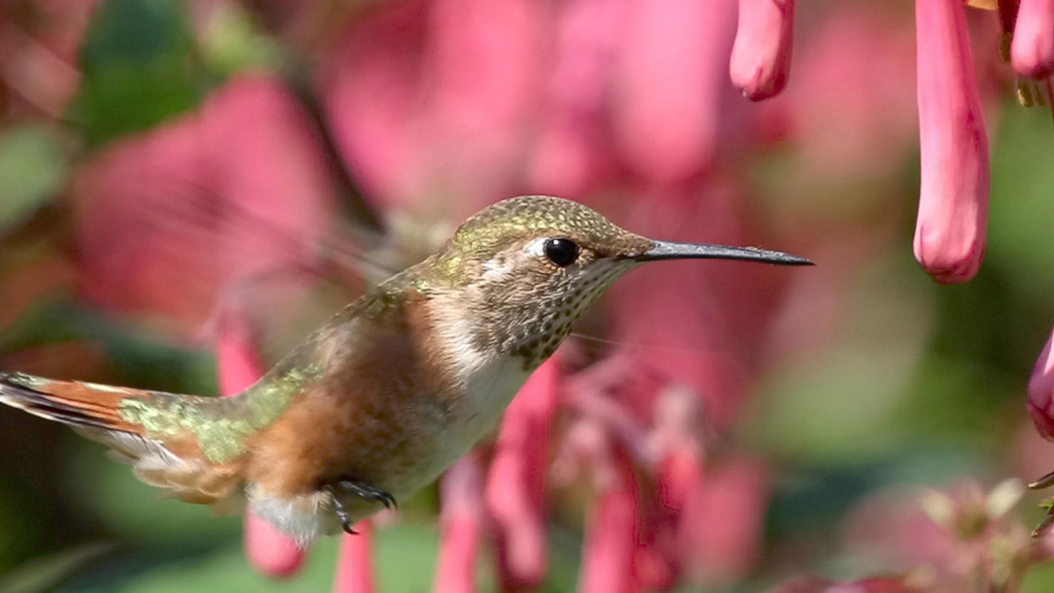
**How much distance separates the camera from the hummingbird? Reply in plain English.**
233 mm from the camera.

